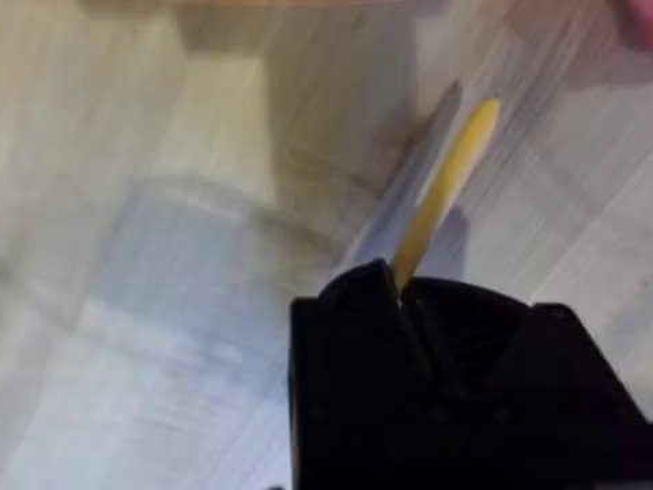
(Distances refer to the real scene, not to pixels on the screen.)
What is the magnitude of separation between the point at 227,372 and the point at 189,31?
0.154 metres

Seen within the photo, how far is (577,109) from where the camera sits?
0.219m

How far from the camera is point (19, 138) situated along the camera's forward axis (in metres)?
0.185

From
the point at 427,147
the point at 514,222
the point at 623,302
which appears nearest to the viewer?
the point at 427,147

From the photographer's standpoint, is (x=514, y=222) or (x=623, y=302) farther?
(x=623, y=302)

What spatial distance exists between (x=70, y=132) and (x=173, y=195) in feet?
0.152

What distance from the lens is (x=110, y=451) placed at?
24.7 centimetres

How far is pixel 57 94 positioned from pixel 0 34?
0.027 meters

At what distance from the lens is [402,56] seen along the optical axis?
7.80 inches

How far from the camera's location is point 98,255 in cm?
20.8

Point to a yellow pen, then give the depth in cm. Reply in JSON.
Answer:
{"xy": [445, 184], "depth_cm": 18.2}

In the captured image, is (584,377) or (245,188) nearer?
(584,377)

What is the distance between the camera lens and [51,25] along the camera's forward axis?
173mm

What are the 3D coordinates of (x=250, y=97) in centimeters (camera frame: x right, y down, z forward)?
(-3.0, -5.8, 19.4)

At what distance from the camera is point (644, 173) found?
23.5 centimetres

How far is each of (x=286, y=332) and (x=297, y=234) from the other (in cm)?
5.0

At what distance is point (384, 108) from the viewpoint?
20.5cm

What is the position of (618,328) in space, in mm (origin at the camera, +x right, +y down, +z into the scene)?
(148, 43, 267)
